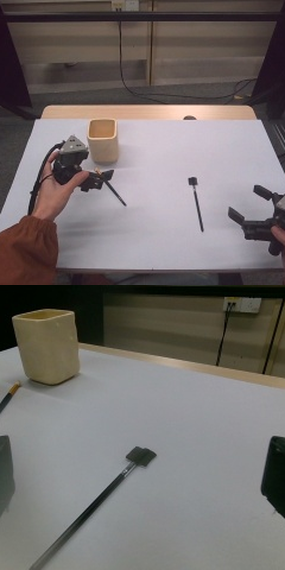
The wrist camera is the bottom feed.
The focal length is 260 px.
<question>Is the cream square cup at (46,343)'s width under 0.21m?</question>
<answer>yes</answer>
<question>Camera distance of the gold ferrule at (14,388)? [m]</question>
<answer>0.44m</answer>
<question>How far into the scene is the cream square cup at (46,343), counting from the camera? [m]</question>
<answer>0.41m</answer>
